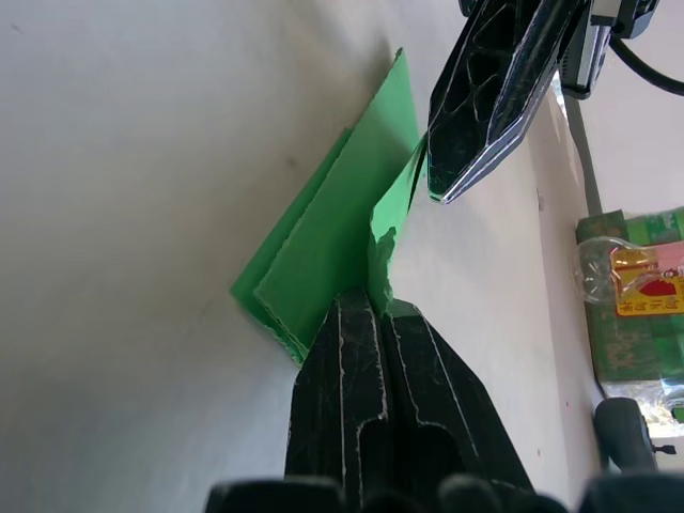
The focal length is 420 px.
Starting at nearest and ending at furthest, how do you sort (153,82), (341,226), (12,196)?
(12,196), (153,82), (341,226)

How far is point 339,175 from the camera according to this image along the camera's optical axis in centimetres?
12.2

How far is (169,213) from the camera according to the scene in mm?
81

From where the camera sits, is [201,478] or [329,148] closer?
[201,478]

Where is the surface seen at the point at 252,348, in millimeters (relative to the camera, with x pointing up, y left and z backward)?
(-20, 19, -89)

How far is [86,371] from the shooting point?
0.066m

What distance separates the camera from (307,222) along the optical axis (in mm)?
107

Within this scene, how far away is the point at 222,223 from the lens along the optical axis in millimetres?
90

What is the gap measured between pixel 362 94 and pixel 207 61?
67 millimetres

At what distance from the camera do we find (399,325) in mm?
76

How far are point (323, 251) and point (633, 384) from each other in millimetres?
387

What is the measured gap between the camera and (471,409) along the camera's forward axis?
61mm

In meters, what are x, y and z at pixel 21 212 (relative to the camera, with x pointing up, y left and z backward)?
(0.006, 0.049, -0.063)

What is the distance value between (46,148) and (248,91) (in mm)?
51

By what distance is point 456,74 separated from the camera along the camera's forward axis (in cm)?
11.5

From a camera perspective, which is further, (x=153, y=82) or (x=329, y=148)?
(x=329, y=148)

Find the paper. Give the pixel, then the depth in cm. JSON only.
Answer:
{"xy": [331, 245], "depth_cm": 10.9}

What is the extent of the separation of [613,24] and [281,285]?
127mm
